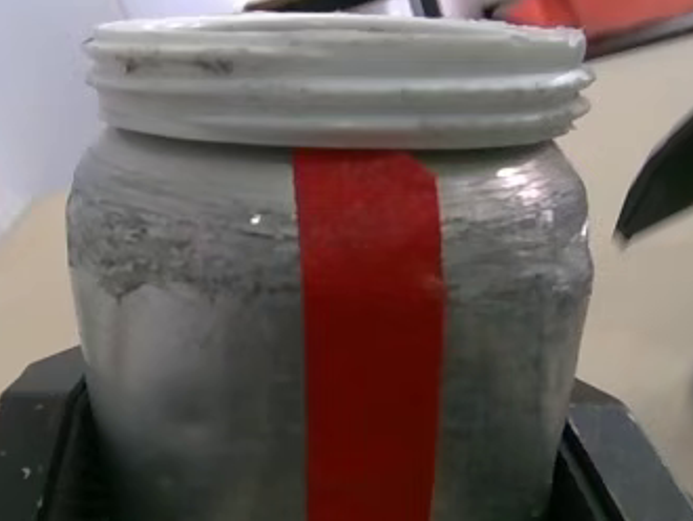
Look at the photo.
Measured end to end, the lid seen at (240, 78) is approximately 4 cm.
